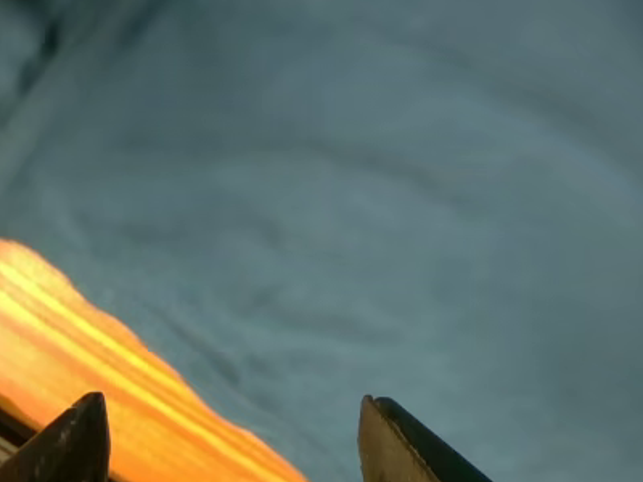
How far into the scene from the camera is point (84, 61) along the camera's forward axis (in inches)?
8.42

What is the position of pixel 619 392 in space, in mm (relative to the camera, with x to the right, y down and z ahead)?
(130, 67, 252)

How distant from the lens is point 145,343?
290 mm

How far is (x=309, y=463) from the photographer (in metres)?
0.314

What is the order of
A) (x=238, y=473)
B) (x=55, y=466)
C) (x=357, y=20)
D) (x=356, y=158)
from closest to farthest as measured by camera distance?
(x=55, y=466) → (x=357, y=20) → (x=356, y=158) → (x=238, y=473)

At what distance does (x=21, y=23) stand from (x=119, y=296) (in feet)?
0.475

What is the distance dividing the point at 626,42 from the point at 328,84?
98mm

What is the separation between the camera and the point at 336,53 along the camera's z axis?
0.198m

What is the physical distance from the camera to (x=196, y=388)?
0.986 feet

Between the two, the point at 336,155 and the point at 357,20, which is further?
the point at 336,155

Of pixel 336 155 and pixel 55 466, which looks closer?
pixel 55 466

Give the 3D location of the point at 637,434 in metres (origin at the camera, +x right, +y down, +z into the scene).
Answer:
(0.142, 0.088, 0.261)

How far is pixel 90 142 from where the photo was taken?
0.233 m

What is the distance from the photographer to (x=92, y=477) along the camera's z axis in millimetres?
79

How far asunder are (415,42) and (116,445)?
0.314 meters

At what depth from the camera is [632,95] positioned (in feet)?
0.627

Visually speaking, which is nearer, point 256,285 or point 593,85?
point 593,85

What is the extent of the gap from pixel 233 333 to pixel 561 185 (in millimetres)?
166

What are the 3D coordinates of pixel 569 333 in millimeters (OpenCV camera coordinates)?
(105, 39, 241)

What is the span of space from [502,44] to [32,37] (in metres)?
0.191

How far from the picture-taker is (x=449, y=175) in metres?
0.215

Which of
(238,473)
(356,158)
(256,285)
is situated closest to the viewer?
(356,158)

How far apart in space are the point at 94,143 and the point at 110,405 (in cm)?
18.1
